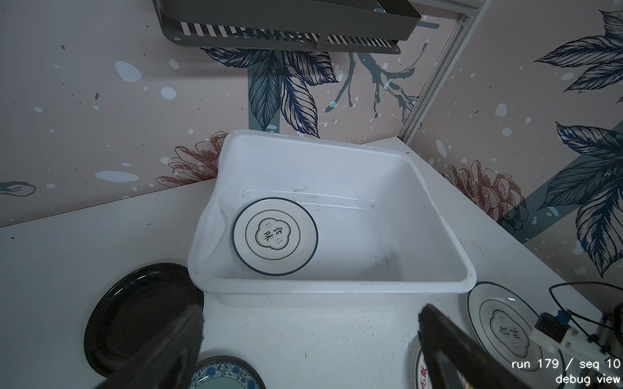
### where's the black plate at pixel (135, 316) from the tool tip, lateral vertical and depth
Left 26.5 centimetres, down 22.5 centimetres, forward 16.0 centimetres

